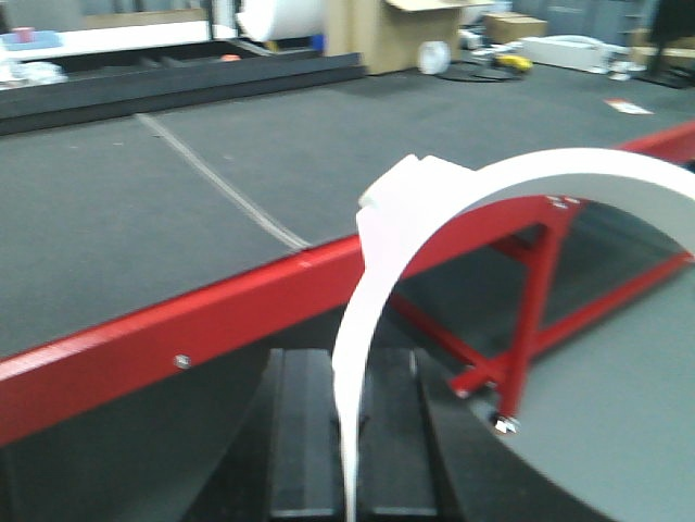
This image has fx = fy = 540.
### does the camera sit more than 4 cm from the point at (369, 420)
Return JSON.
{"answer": true}

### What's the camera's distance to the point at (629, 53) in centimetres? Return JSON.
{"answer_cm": 202}

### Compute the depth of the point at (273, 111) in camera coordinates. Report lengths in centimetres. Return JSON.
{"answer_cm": 151}

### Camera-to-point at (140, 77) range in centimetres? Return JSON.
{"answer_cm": 139}

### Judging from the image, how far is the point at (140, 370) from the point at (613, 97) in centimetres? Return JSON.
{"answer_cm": 156}

